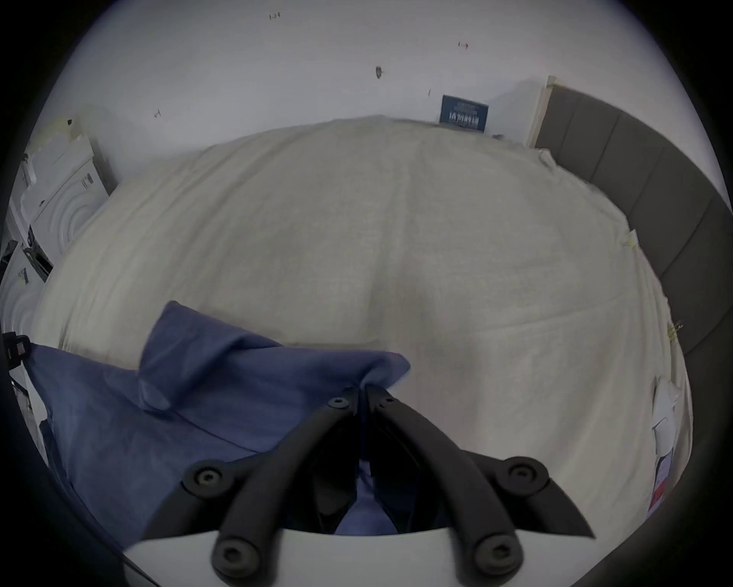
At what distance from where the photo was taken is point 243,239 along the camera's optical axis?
20.6cm

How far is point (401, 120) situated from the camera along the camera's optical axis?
0.559 meters

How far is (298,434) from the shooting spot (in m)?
0.062

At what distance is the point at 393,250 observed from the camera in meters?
0.192

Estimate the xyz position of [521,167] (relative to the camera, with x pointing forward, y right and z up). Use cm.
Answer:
(33.6, 33.2, 27.3)

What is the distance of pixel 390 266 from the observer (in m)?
0.182

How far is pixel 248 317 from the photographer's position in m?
0.157

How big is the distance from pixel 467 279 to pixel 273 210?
22.6 centimetres

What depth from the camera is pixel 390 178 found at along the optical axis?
270 mm

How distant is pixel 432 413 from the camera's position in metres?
0.120

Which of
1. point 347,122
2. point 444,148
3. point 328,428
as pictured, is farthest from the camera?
point 347,122

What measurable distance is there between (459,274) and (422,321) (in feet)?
0.191

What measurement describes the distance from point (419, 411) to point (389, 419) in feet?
0.199

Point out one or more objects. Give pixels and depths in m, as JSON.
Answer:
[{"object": "sleeve", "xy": [186, 349], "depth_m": 0.129}]

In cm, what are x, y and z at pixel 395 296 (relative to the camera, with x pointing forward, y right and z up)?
(16.6, 2.2, -0.2)

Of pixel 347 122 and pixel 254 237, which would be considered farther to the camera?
pixel 347 122

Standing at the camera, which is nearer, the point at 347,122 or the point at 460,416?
the point at 460,416
